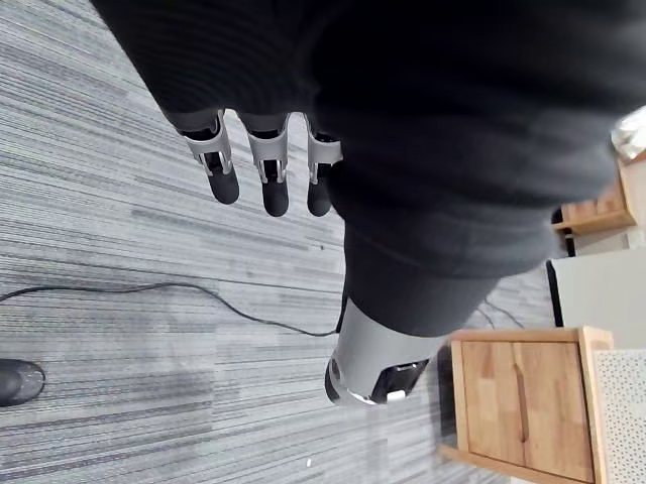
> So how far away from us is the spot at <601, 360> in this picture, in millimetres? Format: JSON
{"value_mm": 783}
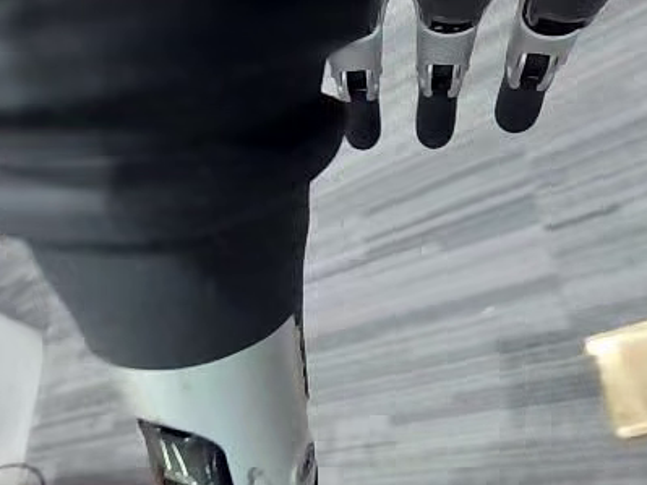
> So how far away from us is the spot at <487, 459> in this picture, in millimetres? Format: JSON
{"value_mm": 575}
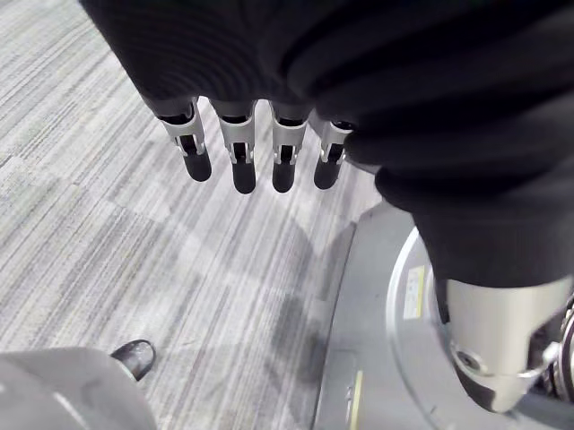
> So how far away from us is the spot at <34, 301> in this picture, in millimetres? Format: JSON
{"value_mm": 452}
